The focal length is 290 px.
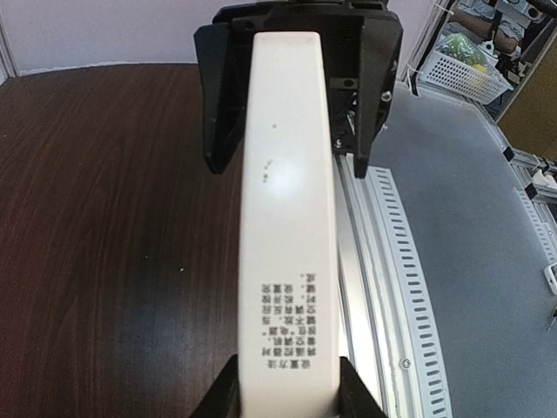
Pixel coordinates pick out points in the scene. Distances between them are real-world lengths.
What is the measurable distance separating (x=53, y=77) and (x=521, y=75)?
559.2cm

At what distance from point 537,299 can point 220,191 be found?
51.9 cm

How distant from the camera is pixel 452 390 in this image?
0.839 ft

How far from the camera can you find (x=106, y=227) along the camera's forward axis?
29.5cm

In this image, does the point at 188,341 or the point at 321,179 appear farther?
the point at 188,341

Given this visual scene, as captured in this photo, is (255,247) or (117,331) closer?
(255,247)

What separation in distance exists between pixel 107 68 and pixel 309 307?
0.64m

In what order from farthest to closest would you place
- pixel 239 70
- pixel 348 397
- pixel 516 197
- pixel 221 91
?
pixel 516 197
pixel 239 70
pixel 221 91
pixel 348 397

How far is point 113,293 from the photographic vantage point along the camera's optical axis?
25.8 centimetres

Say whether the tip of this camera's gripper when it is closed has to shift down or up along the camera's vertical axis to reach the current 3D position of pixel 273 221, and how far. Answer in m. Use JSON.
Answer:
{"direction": "up", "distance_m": 0.052}

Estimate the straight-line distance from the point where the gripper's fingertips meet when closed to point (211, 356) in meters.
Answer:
0.18

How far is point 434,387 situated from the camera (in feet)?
0.84

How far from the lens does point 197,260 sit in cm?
29.8

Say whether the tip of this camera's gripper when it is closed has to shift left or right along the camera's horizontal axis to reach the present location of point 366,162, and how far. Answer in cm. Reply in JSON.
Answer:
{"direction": "right", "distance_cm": 3.1}

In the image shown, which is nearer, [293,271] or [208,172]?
[293,271]

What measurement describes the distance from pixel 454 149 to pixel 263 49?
1.770ft

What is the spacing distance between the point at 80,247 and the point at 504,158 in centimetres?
81.6

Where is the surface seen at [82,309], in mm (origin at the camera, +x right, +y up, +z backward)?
(-208, -94, -240)

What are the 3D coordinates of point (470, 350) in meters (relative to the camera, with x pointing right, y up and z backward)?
(0.226, -0.163, -0.286)

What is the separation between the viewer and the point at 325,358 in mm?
73

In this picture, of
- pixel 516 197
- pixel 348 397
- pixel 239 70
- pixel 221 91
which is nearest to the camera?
pixel 348 397

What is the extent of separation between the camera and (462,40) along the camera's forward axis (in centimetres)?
63.0

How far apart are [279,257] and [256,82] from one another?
0.06 m

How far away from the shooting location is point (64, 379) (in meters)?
0.20

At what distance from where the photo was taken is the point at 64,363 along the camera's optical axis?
20.6 centimetres

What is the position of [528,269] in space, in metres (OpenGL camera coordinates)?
(0.412, -0.088, -0.375)

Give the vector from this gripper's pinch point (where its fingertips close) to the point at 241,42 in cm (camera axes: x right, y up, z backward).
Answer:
(-2.7, 15.6, -5.6)
